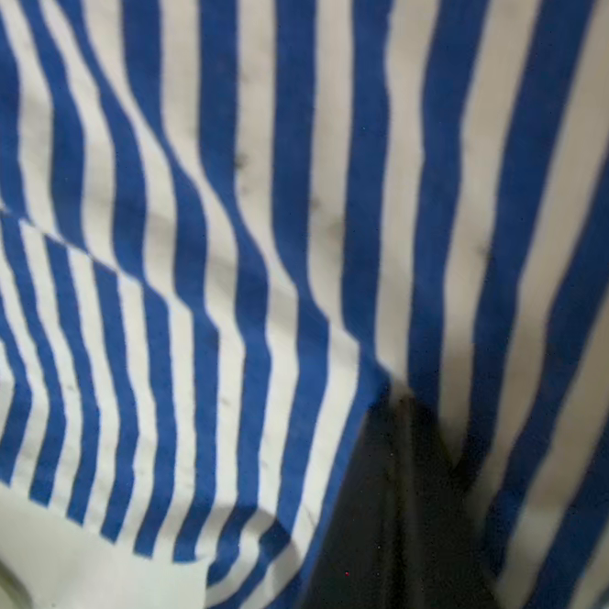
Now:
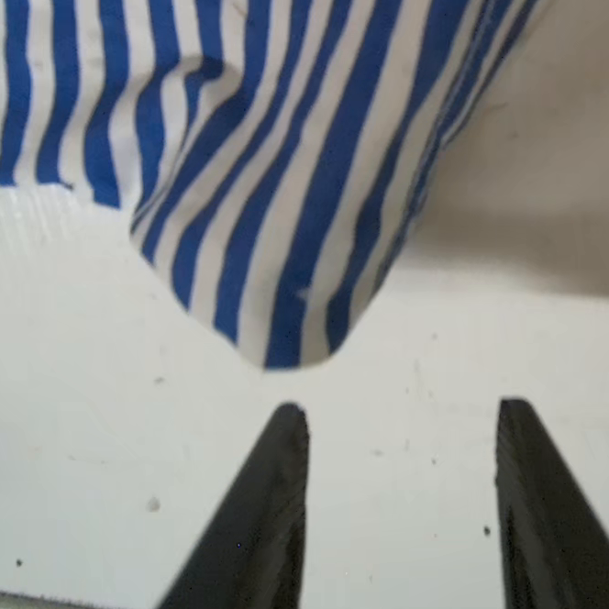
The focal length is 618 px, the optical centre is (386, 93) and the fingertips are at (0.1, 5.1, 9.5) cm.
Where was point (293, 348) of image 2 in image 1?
out of view
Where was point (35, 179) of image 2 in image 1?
[133, 549]
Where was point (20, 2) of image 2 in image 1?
[132, 430]
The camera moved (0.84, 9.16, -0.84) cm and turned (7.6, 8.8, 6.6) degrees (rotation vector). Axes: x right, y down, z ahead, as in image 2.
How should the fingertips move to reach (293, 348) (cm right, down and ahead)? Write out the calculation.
Same point in image 1: out of view, so can't triangulate
Estimated depth ~ 8.8 cm
Right of the camera ~ -1.3 cm
Down from the camera ~ 3.4 cm
From the fingertips = (right, down, depth) - fingertips = (-1.3, 3.4, 8.8) - (0.1, 5.1, 9.5) = (-1.4, -1.7, -0.7) cm
Between the fingers? maybe
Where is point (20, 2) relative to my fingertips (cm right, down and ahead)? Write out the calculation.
Same point in image 1: (132, 430)
Lens distortion: small
Without the rotation = (132, 430) rotated by (-7.6, -8.8, -6.6) degrees = (36, 618)
Shift in y = 618 - 2 = 616 px
Pixels from centre = 618 - 93 = 525 px
Depth = (focal length * move down - pixels from centre * move ahead) / shift = (618 * 9.16 - 525 * (-0.84)) / 616 = (5660.88 - (-441)) / 616 = 6101.88 / 616 = 9.9 cm
Right of the camera = (x - centre x) * depth / focal length = (20 - 386) * 9.9 / 618 = -5.9 cm
Down from the camera = (y - centre y) * depth / focal length = (2 - 93) * 9.9 / 618 = -1.5 cm
From the fingertips = (right, down, depth) - fingertips = (-5.9, -1.5, 9.9) - (0.1, 5.1, 9.5) = (-6.0, -6.6, 0.4) cm
Between the fingers? no
